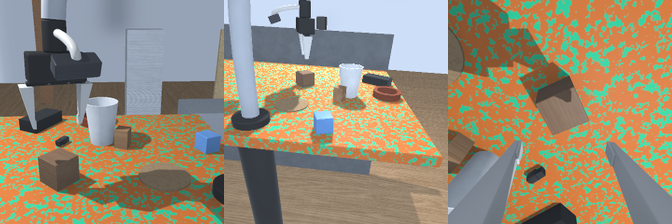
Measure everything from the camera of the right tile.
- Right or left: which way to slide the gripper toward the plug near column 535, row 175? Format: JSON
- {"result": "left"}
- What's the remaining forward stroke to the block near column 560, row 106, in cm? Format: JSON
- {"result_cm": 6.1}
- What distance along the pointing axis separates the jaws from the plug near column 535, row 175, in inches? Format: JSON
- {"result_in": 3.8}
